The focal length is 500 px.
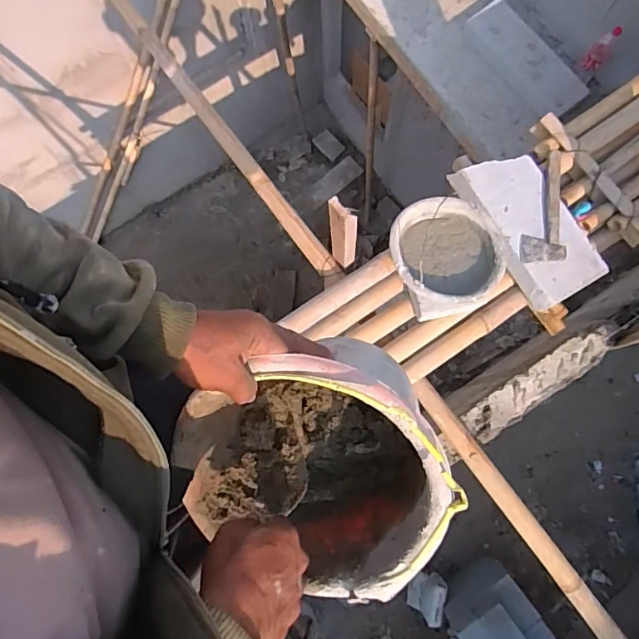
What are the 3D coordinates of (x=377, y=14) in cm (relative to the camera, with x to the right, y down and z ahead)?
(27.2, -143.7, 236.7)

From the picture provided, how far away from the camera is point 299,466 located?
568mm

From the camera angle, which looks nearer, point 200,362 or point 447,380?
point 200,362

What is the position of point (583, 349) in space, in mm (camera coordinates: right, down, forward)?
(767, 86, 1459)

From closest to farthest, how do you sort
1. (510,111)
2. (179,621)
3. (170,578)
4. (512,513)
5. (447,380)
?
(179,621) < (170,578) < (512,513) < (447,380) < (510,111)

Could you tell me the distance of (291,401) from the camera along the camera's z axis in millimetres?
608

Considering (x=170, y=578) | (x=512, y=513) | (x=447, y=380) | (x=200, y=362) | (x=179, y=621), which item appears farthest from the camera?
(x=447, y=380)

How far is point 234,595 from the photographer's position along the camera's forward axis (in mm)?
390

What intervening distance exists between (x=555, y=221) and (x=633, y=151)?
366mm

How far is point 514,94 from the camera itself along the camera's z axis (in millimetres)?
2225

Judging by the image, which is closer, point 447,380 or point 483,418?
point 483,418

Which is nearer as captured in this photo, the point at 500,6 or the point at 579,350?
the point at 579,350

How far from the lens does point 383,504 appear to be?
0.61 m

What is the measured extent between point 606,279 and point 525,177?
986mm

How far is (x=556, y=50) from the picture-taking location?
231.0 centimetres

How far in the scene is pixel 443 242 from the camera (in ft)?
3.94

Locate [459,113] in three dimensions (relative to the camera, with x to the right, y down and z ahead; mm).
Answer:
(625, -918, 2239)

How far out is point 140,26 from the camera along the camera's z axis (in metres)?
1.61

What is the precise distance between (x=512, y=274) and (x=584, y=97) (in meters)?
1.32

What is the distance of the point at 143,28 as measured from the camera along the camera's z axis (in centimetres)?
160.7

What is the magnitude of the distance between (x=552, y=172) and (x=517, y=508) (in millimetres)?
909

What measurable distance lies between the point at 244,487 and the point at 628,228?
128.6cm

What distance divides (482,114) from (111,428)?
2322 mm
